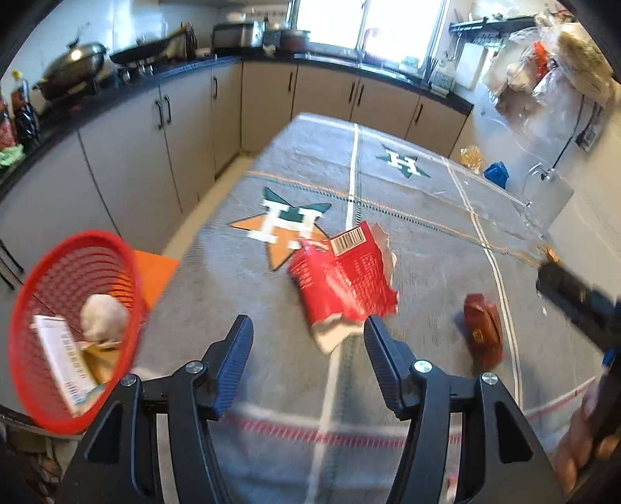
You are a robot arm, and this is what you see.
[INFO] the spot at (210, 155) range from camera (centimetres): 120.3
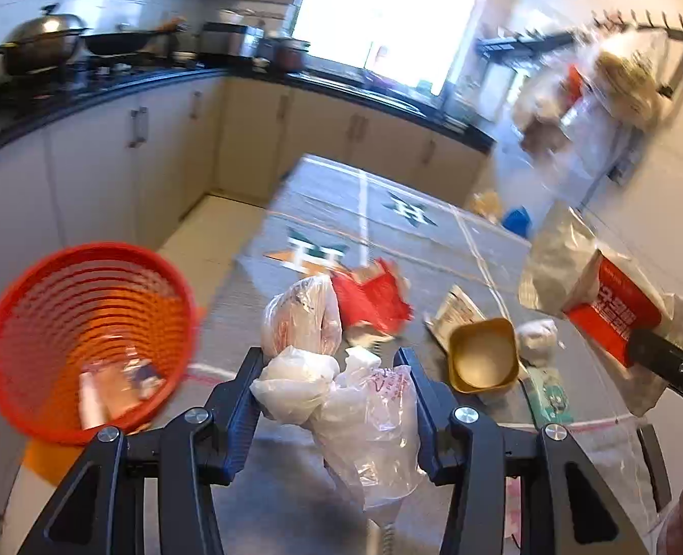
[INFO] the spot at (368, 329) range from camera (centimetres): 28.4
